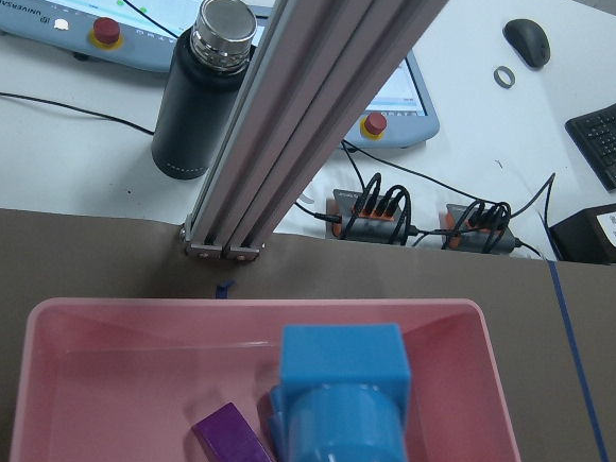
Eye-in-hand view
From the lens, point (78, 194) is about 53.4cm away.
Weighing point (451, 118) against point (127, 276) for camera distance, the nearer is point (127, 276).
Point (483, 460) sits 38.1cm from the camera.
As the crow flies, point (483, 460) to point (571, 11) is 110.2cm.
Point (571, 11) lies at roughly 111.6cm from the camera.
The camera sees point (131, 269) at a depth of 41.1cm.
